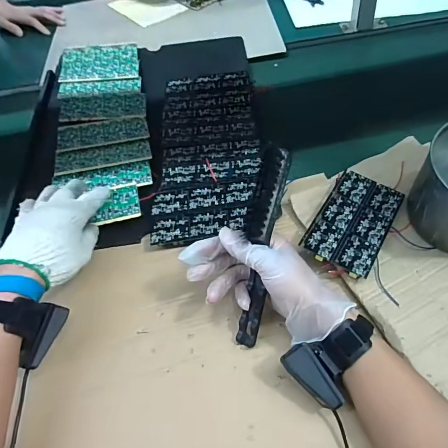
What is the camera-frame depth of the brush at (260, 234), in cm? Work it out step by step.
Edge pixels: (276, 146), (241, 345)
Physical size across the line of sight ≈ 21.5 cm
Size in pixels = sqrt((276 - 241)^2 + (345 - 146)^2) = 202 px
Focal length ≈ 370 px
Depth = focal length * physical size / size in pixels = 370 * 21.5 / 202 = 39.4 cm
